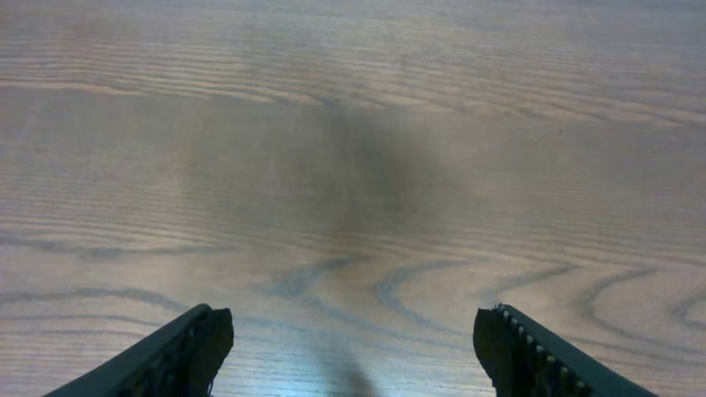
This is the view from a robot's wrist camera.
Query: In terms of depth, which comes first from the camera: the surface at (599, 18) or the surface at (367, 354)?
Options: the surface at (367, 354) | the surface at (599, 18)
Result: the surface at (367, 354)
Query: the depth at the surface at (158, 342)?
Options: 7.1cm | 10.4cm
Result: 7.1cm
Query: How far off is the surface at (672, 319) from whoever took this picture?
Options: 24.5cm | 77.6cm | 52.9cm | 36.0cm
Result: 36.0cm
